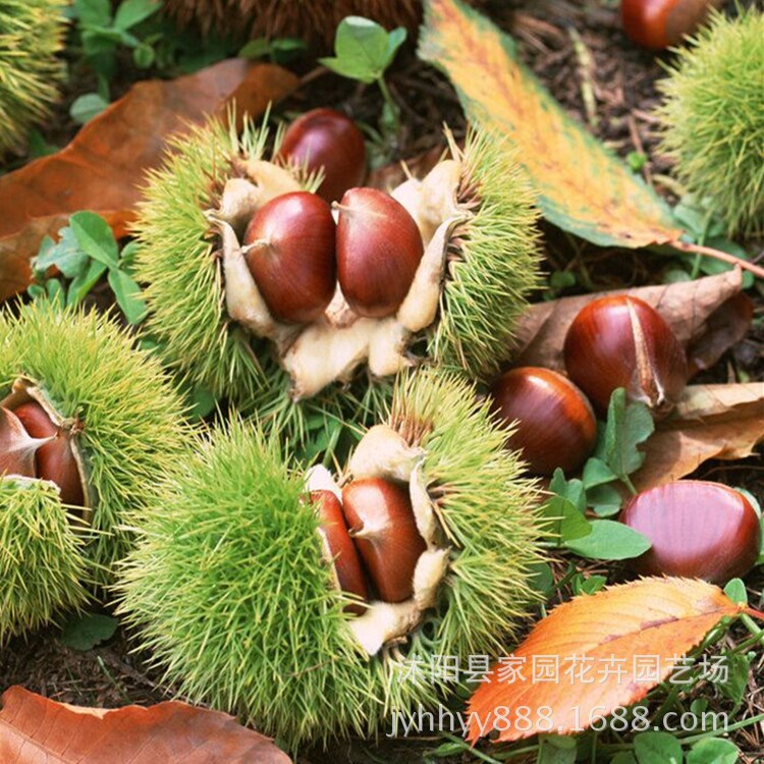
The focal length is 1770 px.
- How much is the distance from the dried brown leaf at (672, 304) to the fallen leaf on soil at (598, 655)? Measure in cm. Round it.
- about 12 cm
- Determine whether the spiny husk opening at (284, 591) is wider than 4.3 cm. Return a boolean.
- true
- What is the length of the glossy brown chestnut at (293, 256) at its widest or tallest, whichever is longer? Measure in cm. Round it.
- about 3 cm
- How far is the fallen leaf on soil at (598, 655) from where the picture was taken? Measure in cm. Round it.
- about 39 cm
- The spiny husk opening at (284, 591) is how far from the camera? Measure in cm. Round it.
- about 37 cm
